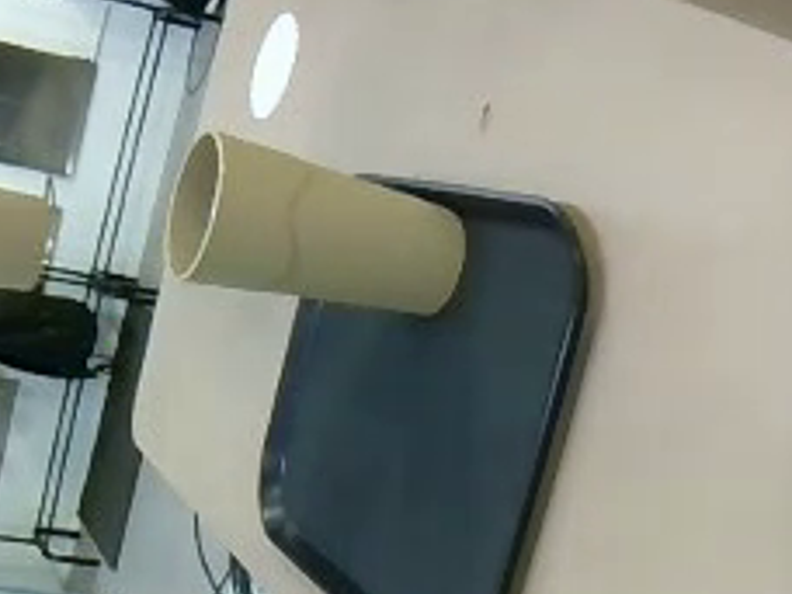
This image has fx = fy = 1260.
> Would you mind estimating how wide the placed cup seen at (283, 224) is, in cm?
Just about 7 cm.
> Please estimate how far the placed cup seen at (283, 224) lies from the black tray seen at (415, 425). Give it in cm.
They're about 16 cm apart.
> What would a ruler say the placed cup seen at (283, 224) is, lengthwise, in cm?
Looks like 17 cm.
